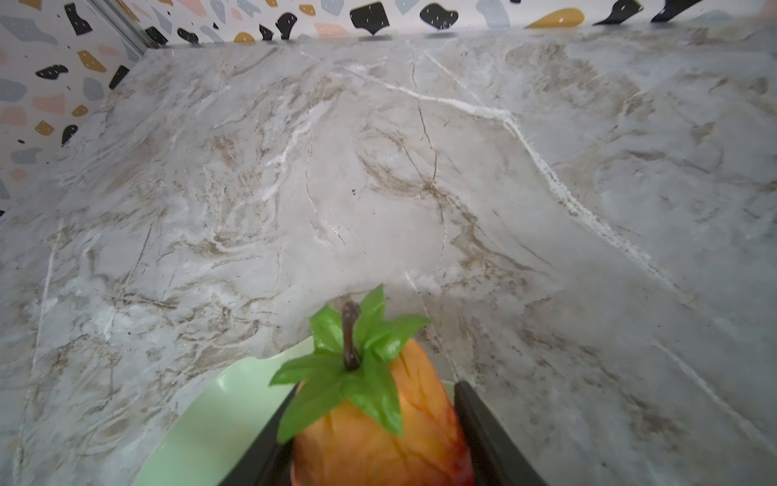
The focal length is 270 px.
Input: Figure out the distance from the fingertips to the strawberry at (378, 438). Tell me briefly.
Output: Looks like 3.0 cm.
